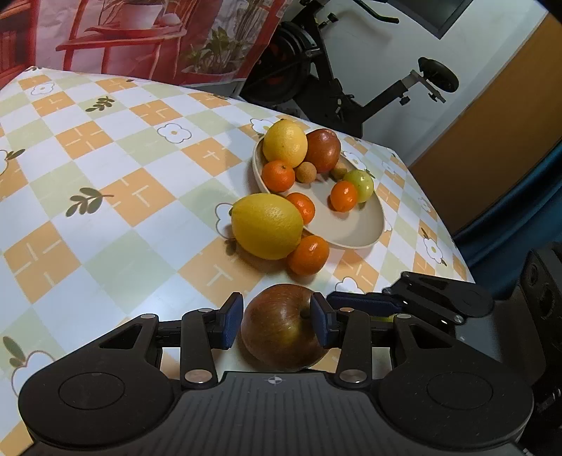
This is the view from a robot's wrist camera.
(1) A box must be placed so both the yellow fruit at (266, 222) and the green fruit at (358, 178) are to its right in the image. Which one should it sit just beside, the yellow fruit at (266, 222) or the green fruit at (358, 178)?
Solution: The yellow fruit
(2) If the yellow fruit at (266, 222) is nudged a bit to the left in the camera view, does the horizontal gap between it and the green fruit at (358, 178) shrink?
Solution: No
